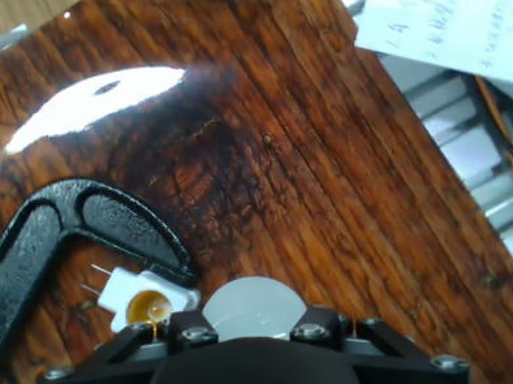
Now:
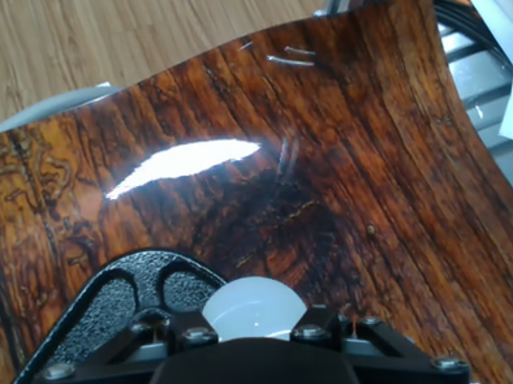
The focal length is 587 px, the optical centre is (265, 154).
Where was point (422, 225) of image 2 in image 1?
[314, 130]
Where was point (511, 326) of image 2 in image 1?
[393, 210]
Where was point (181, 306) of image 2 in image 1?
[100, 224]
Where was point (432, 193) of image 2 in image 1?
[323, 99]
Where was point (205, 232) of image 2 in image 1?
[118, 157]
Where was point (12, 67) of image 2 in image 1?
out of view
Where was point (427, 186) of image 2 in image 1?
[318, 94]
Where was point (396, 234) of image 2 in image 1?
[290, 141]
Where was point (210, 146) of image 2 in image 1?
[115, 78]
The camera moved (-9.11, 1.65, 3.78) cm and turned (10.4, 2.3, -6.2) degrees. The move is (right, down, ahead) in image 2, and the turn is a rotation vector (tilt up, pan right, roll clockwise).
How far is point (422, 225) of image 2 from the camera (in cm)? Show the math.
Same point in image 1: (314, 130)
Lens distortion: small
Without the rotation = (314, 130) rotated by (-10.4, -2.3, 6.2) degrees = (287, 241)
Shift in x = 287 - 422 = -135 px
Pixels from centre = 287 - 265 = 22 px
Depth = (focal length * move right - pixels from centre * move ahead) / shift = (587 * (-9.11) - 22 * 3.78) / (-135) = (-5347.57 - 83.16) / (-135) = -5430.73 / (-135) = 40.2 cm
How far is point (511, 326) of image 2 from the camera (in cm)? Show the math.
Same point in image 1: (393, 210)
Lens distortion: small
Without the rotation = (393, 210) rotated by (-10.4, -2.3, 6.2) degrees = (360, 332)
Shift in x = 360 - 511 = -151 px
Pixels from centre = 360 - 265 = 95 px
Depth = (focal length * move right - pixels from centre * move ahead) / shift = (587 * (-9.11) - 95 * 3.78) / (-151) = (-5347.57 - 359.1) / (-151) = -5706.67 / (-151) = 37.8 cm
